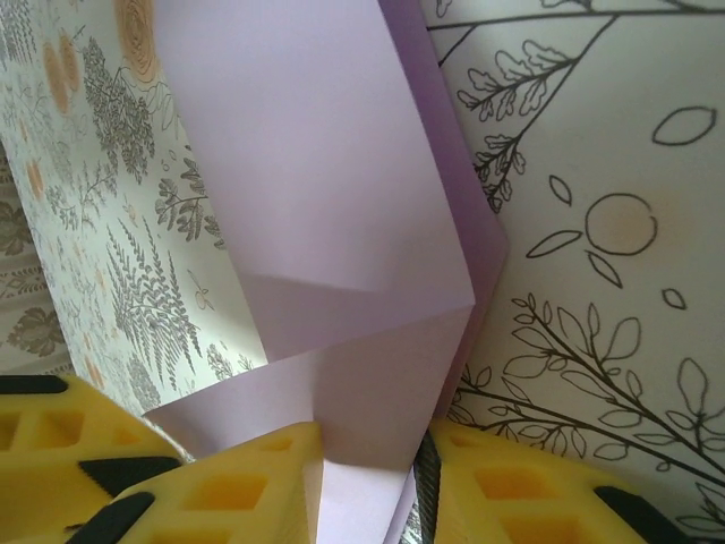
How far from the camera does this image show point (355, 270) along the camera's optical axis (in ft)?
0.32

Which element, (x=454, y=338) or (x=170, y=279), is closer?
(x=454, y=338)

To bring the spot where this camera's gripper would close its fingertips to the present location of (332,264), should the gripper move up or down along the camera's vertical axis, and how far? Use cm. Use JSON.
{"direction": "up", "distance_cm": 3.7}

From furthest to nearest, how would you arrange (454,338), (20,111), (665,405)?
(20,111), (454,338), (665,405)

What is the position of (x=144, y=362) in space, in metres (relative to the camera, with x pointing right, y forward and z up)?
(-0.142, 0.282, -0.058)

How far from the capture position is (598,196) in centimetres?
6.1

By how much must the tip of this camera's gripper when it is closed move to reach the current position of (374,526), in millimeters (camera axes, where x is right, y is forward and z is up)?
(1, 18, -29)

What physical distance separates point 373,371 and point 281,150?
5.7cm

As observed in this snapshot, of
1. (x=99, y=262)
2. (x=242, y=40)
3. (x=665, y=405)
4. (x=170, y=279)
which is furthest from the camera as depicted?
(x=99, y=262)

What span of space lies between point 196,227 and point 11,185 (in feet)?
1.81

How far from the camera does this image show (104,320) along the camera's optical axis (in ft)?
1.13

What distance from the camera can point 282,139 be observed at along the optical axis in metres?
0.11

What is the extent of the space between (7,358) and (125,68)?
571mm

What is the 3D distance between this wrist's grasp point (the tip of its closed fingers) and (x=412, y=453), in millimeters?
9

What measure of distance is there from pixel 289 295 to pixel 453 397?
0.176 feet

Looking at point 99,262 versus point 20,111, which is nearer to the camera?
point 99,262

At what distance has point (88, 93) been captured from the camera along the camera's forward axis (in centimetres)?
22.0

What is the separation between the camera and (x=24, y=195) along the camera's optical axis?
495 millimetres

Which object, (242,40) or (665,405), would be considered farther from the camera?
(242,40)

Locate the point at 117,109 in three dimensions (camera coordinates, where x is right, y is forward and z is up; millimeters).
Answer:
(-111, 196, 72)

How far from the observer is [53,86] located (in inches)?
10.59

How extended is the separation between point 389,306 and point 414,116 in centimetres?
3.8

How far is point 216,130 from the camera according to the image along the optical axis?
0.13 m

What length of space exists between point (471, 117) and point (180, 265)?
152 millimetres

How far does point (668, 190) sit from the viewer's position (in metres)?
0.06

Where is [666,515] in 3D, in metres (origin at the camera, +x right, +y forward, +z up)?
(0.045, 0.066, -0.037)

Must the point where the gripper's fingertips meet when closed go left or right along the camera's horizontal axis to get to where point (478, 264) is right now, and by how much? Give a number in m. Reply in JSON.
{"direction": "right", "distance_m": 0.018}
